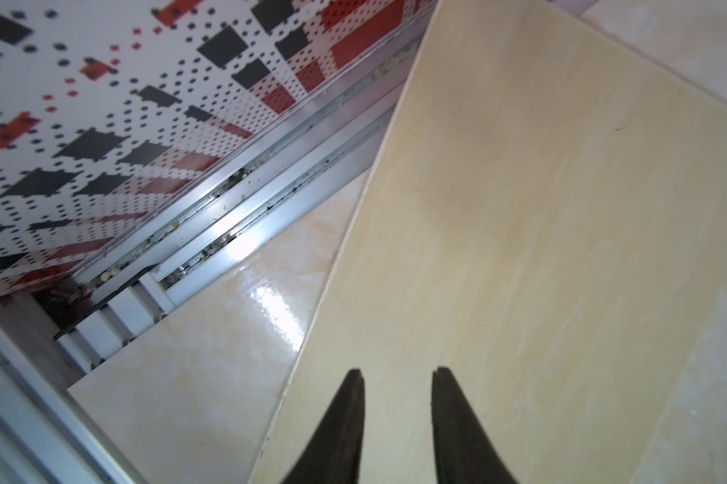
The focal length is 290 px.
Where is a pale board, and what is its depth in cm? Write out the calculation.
Position in the image: (567, 183)
Endpoints: (355, 218), (688, 354)
Size in the image = √((688 - 355)² + (354 - 218)²) = 360 px
Actual size ≈ 29.2 cm
Depth = focal length × actual size / size in the image = 290 × 29.2 / 360 = 23.5 cm
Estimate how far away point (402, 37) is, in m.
0.26
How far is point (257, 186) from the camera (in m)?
0.25
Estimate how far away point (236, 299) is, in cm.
21.8
